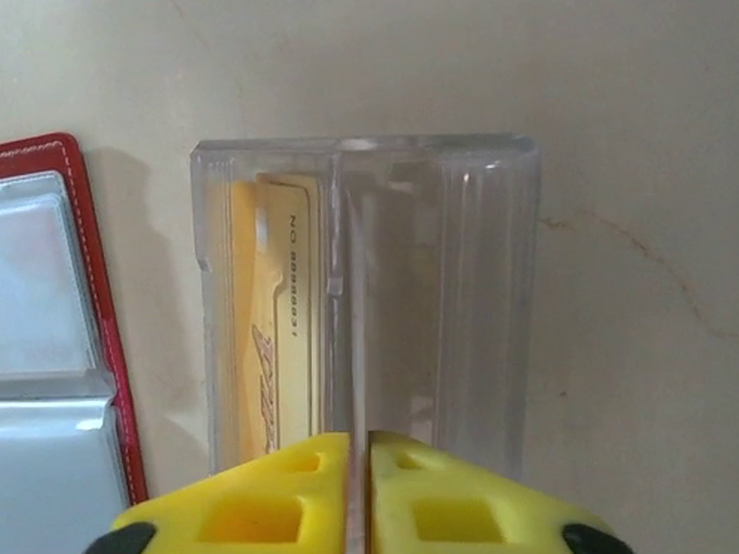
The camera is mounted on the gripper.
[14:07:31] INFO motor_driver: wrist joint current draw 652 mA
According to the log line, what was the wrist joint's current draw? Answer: The wrist joint's current draw was 652 mA.
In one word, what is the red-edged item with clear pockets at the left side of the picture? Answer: Wallet
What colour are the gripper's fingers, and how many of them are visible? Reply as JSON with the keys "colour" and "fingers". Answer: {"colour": "yellow", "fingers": 2}
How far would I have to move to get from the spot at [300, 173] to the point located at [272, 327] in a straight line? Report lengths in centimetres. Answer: 3.8
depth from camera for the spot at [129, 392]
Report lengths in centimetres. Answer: 18.4
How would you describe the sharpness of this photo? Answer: Slightly soft and grainy
